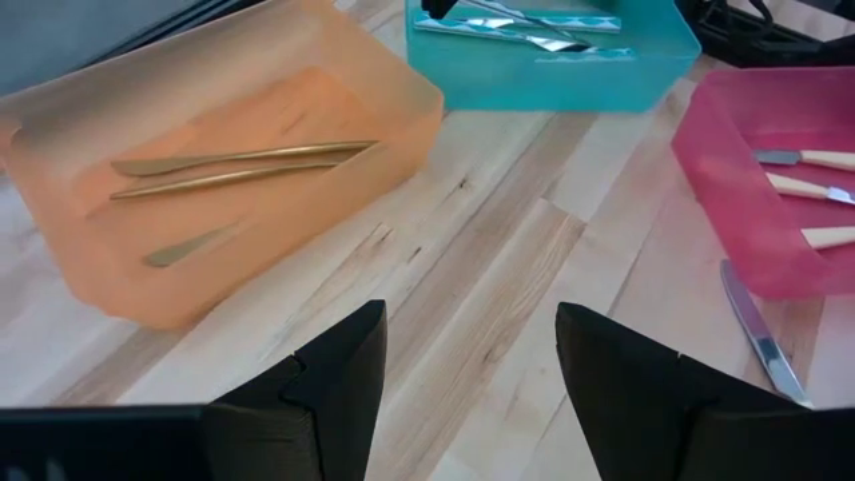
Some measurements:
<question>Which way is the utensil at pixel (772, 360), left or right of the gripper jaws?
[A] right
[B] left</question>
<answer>A</answer>
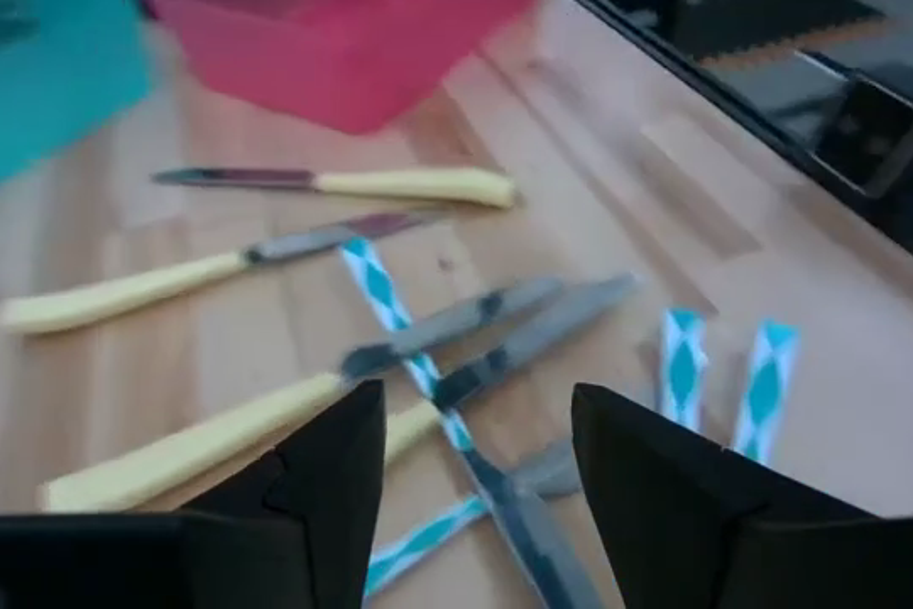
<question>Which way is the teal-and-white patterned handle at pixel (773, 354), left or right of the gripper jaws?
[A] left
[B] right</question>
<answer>B</answer>
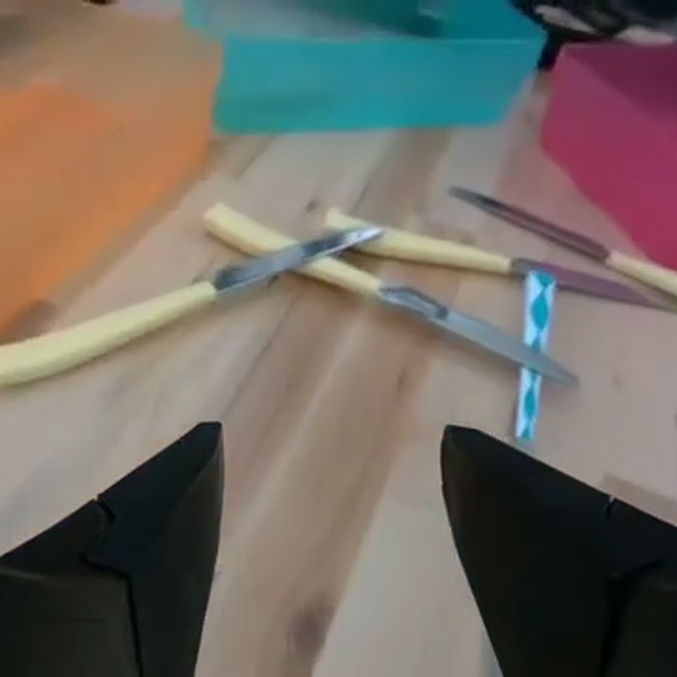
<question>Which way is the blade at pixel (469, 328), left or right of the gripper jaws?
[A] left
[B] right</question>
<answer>B</answer>
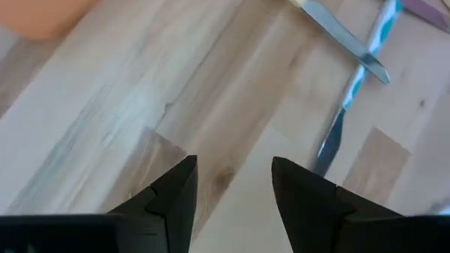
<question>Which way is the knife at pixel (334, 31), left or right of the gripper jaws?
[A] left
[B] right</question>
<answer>B</answer>
